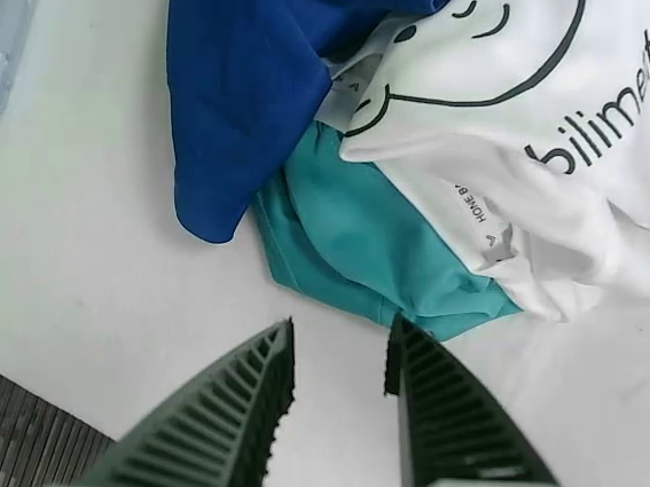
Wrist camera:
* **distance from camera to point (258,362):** 11.0 cm
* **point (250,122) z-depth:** 23.9 cm
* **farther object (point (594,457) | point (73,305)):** point (73,305)
